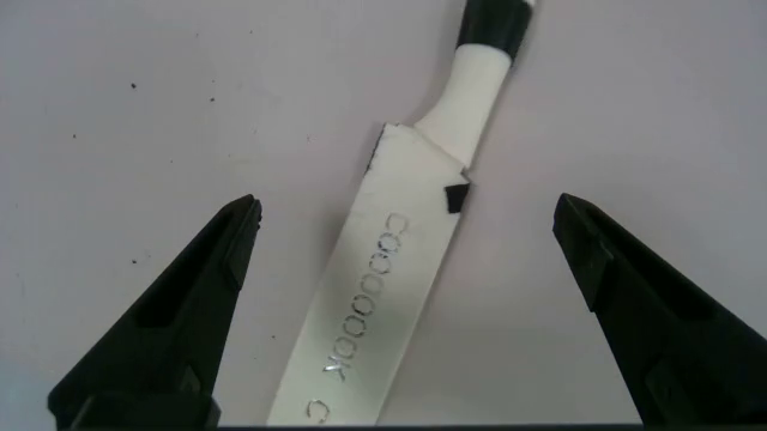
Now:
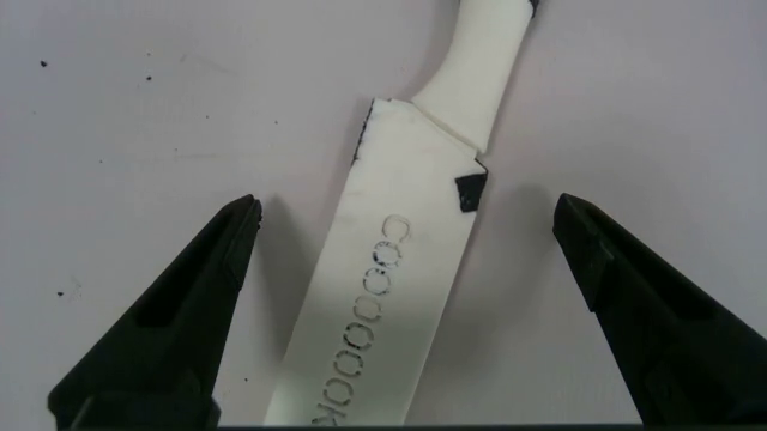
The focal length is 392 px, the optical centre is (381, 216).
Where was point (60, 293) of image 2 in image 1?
[134, 262]
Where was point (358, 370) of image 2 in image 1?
[366, 332]
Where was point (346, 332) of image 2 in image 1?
[358, 301]
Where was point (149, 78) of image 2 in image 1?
[216, 97]
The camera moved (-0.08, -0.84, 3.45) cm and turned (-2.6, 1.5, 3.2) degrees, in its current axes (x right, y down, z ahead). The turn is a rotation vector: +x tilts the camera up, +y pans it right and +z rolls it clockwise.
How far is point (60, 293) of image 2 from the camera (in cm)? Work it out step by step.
Match in image 1: (134, 262)
Lens distortion: small
Corrected for the turn = (134, 262) rotated by (2.6, -1.5, -3.2) degrees = (123, 259)
Parallax in x = 123 - 60 = 63 px
Pixels from centre = 123 - 381 = -258 px
Depth = (focal length · move right - pixels from centre · move ahead) / parallax = (392 · (-0.08) - (-258) · 3.45) / 63 = (-31.36 - (-890.1)) / 63 = 858.74 / 63 = 13.6 cm
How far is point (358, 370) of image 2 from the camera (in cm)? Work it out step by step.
Match in image 1: (366, 332)
Lens distortion: small
Corrected for the turn = (366, 332) rotated by (2.6, -1.5, -3.2) degrees = (362, 314)
Parallax in y = 314 - 370 = -56 px
Pixels from centre = 314 - 216 = 98 px
Depth = (focal length · move down - pixels from centre · move ahead) / parallax = (392 · (-0.84) - 98 · 3.45) / (-56) = (-329.28 - 338.1) / (-56) = -667.38 / (-56) = 11.9 cm
